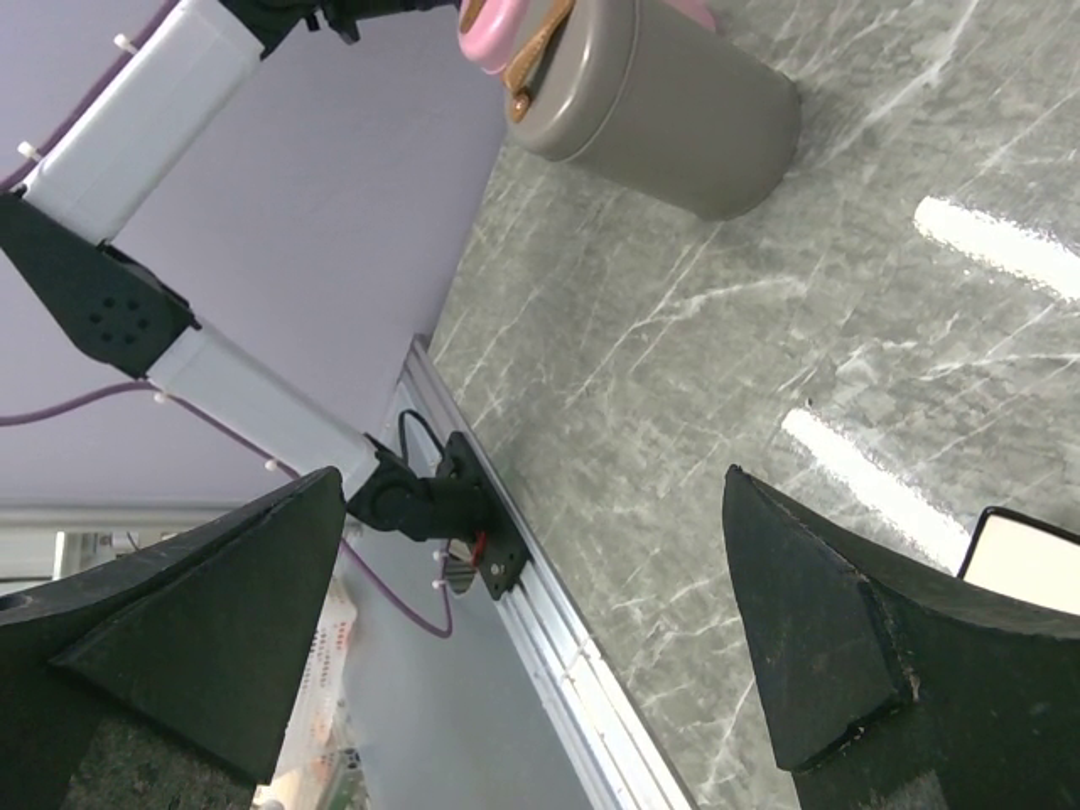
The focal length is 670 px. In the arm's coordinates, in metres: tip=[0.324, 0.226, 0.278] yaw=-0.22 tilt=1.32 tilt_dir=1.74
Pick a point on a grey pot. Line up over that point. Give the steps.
Grey pot: pixel (677, 100)
Where the gripper would land: (1002, 521)
Gap right in the image ~ -0.096 m
Gap up in the image ~ 0.231 m
Image right, in the arm's axes = (cos(yaw), sin(yaw)) = (cos(-0.22), sin(-0.22)) = (0.976, -0.218)
Image up, in the arm's axes = (-sin(yaw), cos(yaw)) = (0.218, 0.976)
Move = gap right * image right + gap up * image up = -0.096 * (0.976, -0.218) + 0.231 * (0.218, 0.976) = (-0.043, 0.246) m
New position = tip + move = (0.324, 0.226) + (-0.043, 0.246) = (0.281, 0.472) m
Distance to move = sqrt((-0.043)**2 + 0.246**2) = 0.250 m
Lined up before moving (within 0.02 m)? 0.250 >= 0.02, so no
